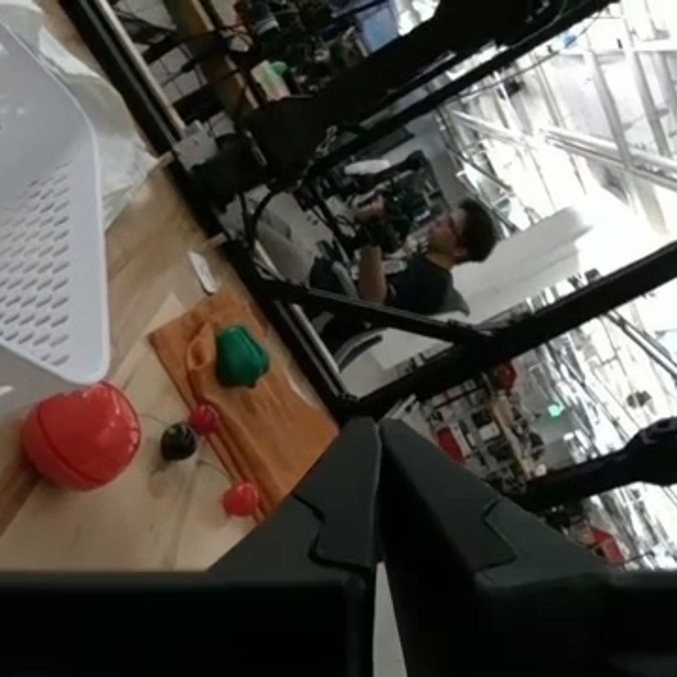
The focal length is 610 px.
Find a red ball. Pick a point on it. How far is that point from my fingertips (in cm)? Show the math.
Where the fingertips would meet: pixel (388, 450), depth ≈ 11.0 cm
Red ball: pixel (83, 424), depth ≈ 29.1 cm
Forward = object depth − fingertip depth = 29.1 − 11.0 = 18.1 cm
Right of the fingertips ≈ -12.9 cm
Down from the fingertips ≈ 1.9 cm
Distance = √(forward² + right² + down²) = √(18.1² + (-12.9)² + 1.9²) = 22.3 cm
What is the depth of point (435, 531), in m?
0.07
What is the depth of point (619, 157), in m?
3.82
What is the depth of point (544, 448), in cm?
410.0
